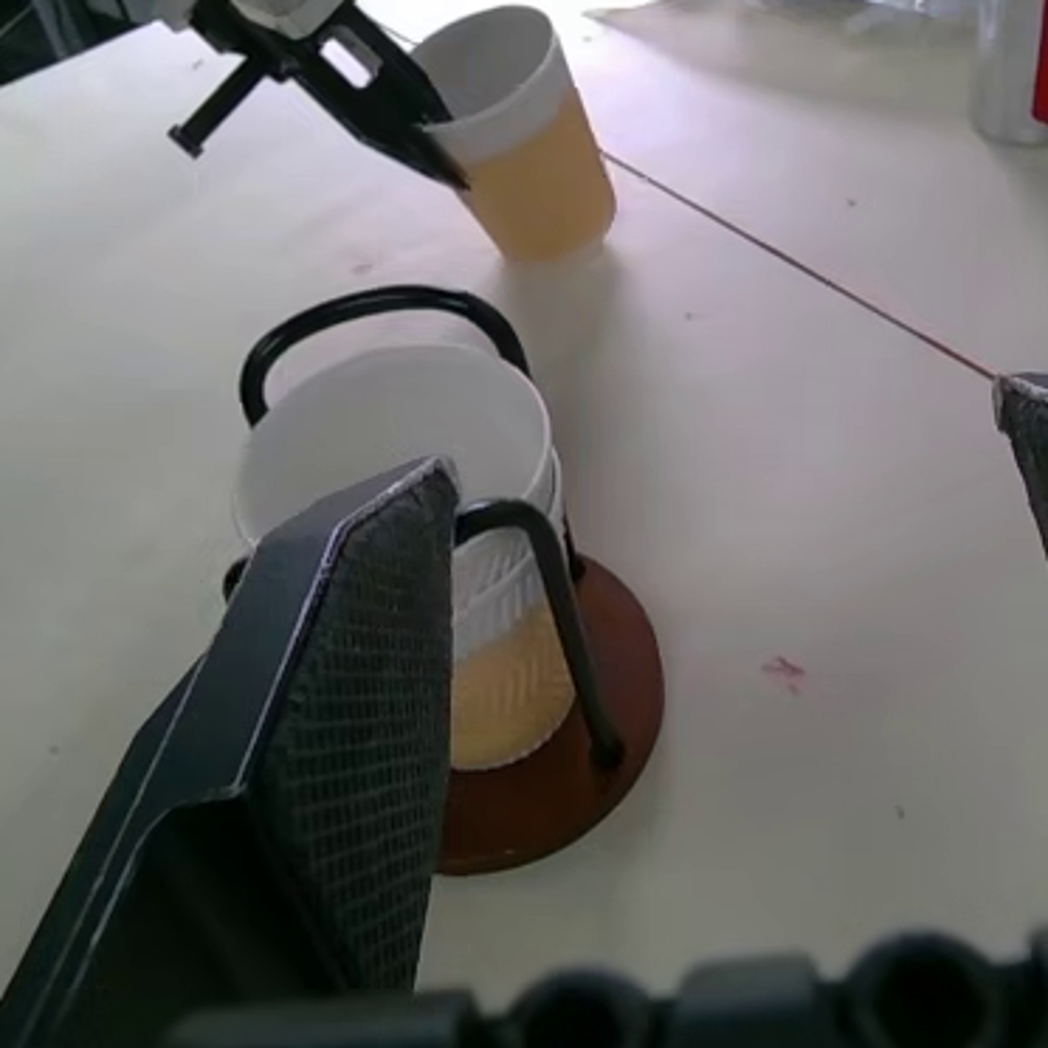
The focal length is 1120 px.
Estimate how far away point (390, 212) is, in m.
0.488
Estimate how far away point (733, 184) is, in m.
0.478
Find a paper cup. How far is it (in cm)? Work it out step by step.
Position in the image: (539, 192)
Edges: (470, 19), (557, 257)
Size in the image = √((557 − 470)² + (257 − 19)²) = 253 px
Actual size ≈ 9.7 cm
Distance = focal length × actual size ÷ size in the image = 1120 × 9.7 ÷ 253 = 42.9 cm
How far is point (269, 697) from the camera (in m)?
0.065
